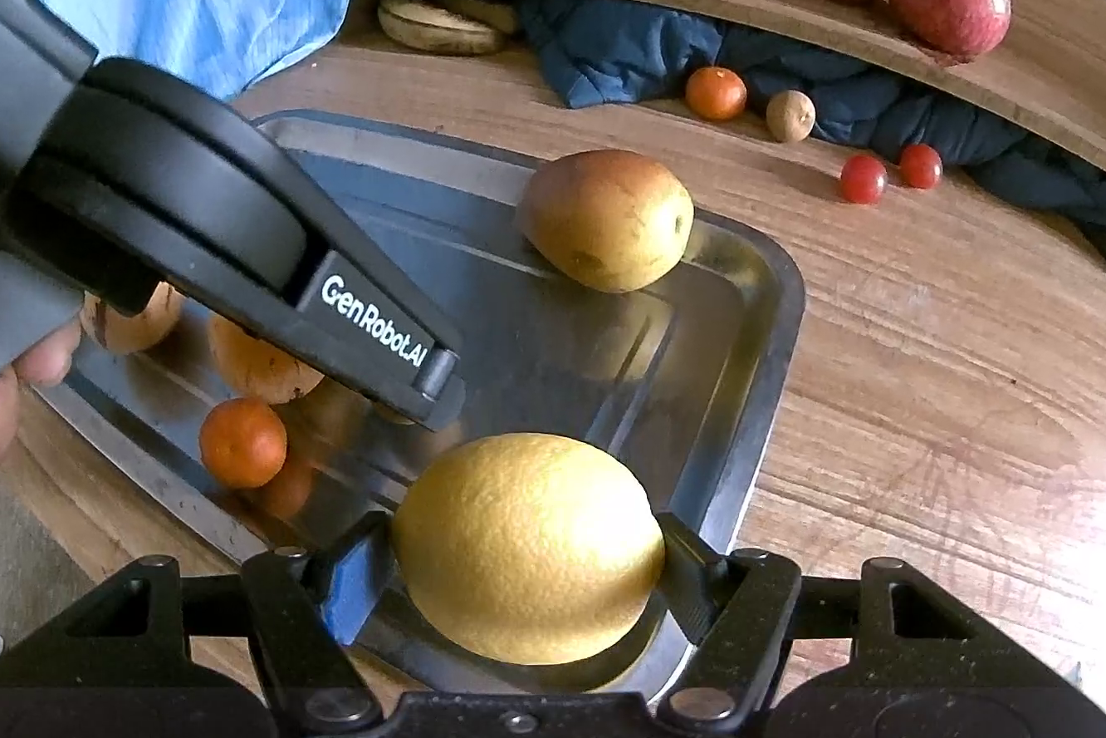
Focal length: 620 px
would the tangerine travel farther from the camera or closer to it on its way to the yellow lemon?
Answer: closer
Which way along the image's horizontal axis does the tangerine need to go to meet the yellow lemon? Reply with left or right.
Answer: right
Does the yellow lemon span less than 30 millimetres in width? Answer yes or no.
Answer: no
